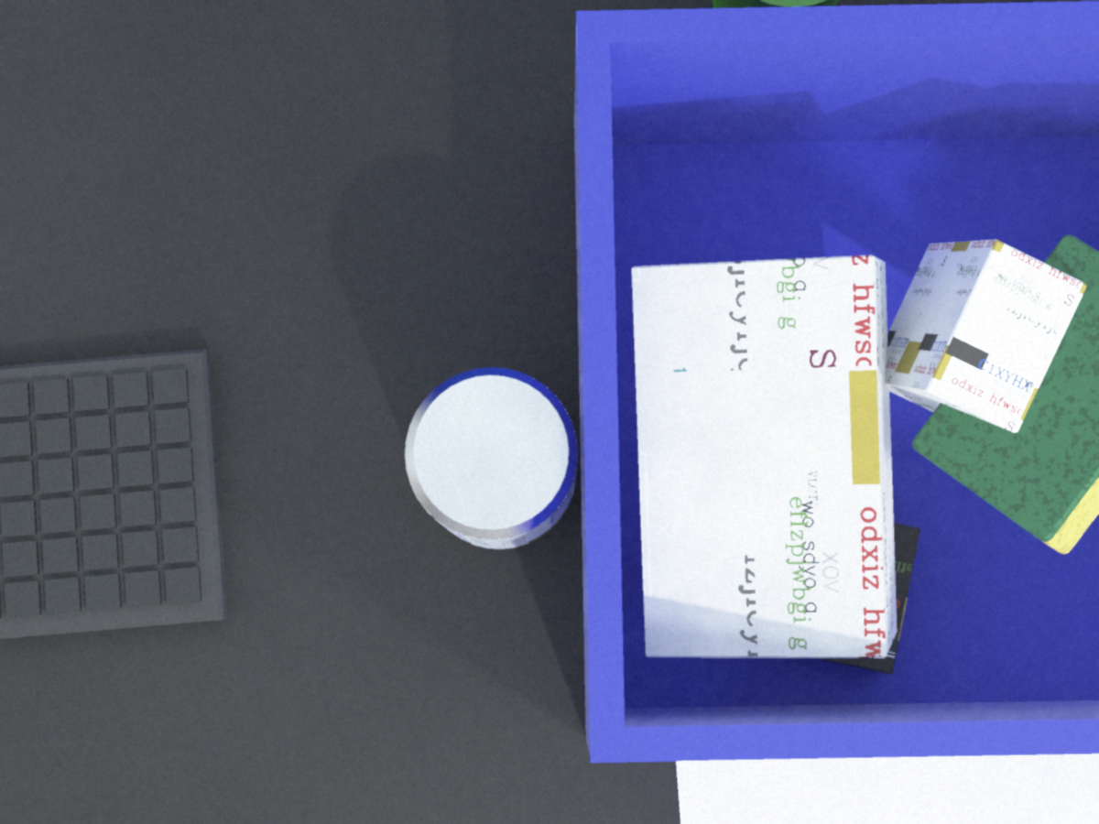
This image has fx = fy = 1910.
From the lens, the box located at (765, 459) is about 30.7 inches away.
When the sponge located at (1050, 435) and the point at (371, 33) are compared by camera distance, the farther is the point at (371, 33).
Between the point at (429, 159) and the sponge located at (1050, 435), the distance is 13.5 inches.
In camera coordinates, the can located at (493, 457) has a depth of 32.0 inches.
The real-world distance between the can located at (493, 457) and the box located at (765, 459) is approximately 4.6 inches.
